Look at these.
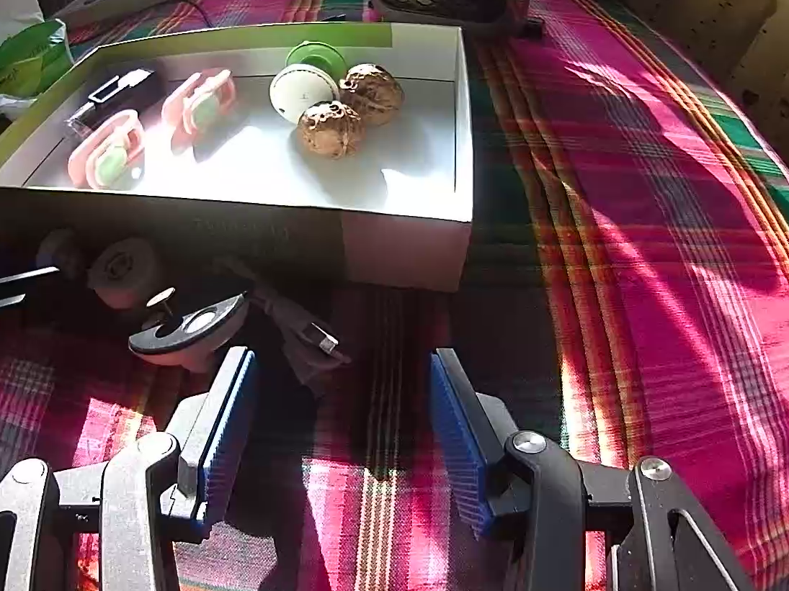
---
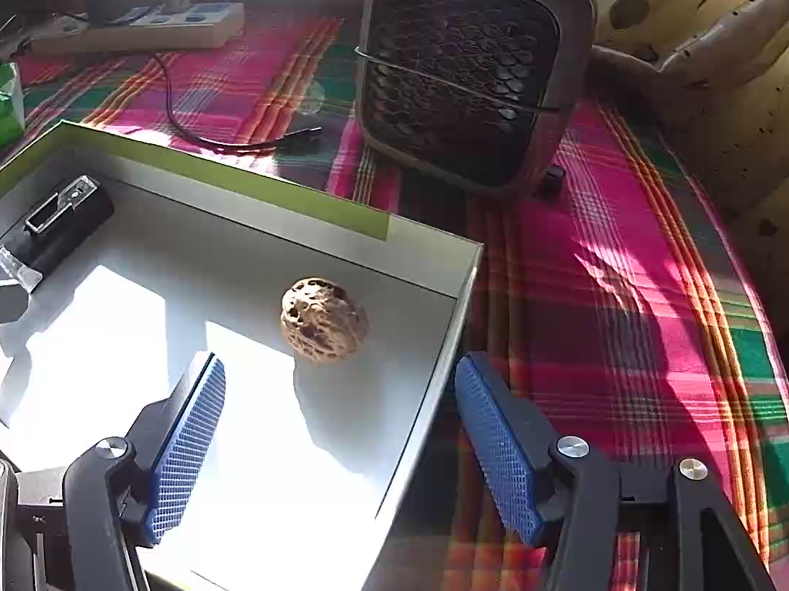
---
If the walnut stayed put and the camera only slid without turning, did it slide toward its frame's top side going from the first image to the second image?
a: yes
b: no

a

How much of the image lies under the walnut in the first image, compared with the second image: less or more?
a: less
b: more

b

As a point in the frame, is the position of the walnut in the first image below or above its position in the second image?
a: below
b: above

b

